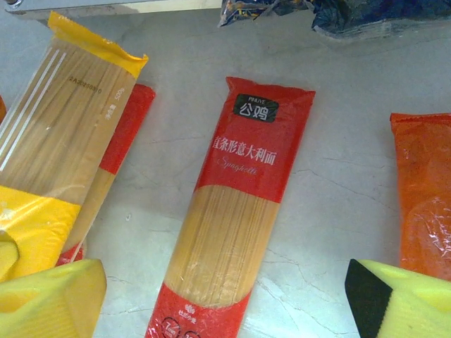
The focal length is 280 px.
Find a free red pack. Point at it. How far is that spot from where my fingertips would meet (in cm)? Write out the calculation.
Where the fingertips would meet: at (226, 274), depth ≈ 9.3 cm
Free red pack: at (239, 204), depth ≈ 24.4 cm
Forward = object depth − fingertip depth = 24.4 − 9.3 = 15.1 cm
Right of the fingertips ≈ 1.4 cm
Down from the fingertips ≈ -0.5 cm
Straight-line distance = √(forward² + right² + down²) = √(15.1² + 1.4² + (-0.5)²) = 15.2 cm
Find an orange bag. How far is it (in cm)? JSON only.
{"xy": [423, 198], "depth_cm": 19.0}
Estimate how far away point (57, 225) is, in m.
0.234
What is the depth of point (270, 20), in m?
0.285
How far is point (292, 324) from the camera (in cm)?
24.4
